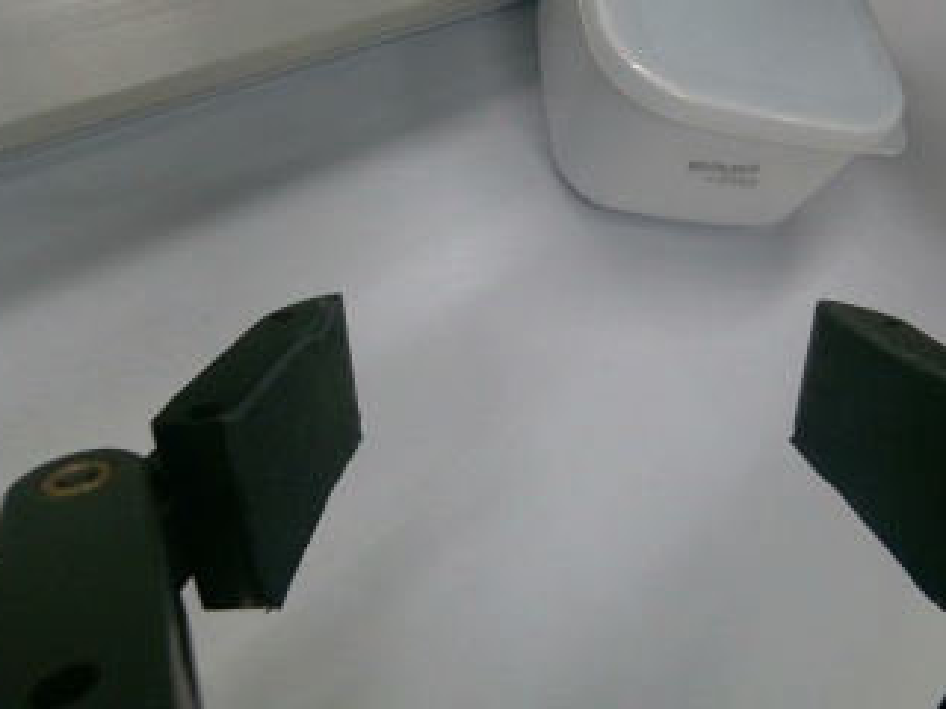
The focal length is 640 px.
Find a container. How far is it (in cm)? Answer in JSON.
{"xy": [719, 101], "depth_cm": 19.4}
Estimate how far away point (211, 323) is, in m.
0.182
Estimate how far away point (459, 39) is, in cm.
26.0
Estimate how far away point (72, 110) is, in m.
0.183
